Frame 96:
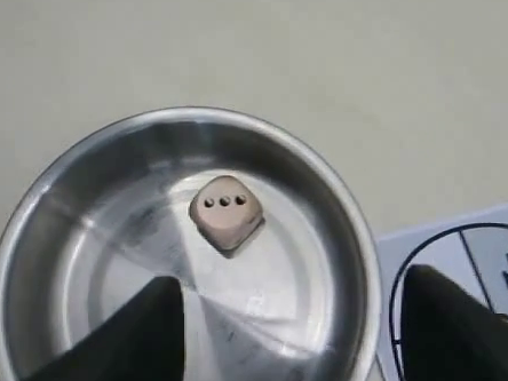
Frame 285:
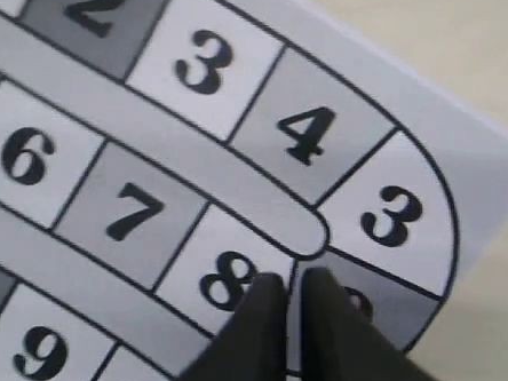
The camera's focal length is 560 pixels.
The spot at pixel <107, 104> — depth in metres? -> I'd say 0.218 metres.
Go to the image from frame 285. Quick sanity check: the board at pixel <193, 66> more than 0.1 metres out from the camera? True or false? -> true
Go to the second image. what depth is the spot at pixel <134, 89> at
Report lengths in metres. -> Somewhere near 0.216 metres.
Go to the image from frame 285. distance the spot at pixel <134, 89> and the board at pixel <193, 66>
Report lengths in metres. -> Best guess: 0.024 metres.
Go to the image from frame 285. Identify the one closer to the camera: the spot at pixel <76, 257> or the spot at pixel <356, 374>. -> It looks like the spot at pixel <356, 374> is nearer.
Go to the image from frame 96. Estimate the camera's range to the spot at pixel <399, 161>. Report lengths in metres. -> It's 0.323 metres away.
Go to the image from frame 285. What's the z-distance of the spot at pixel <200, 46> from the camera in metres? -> That's 0.211 metres.
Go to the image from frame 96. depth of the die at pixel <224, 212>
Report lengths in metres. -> About 0.291 metres from the camera.
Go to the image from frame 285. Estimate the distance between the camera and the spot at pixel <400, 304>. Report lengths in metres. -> About 0.212 metres from the camera.
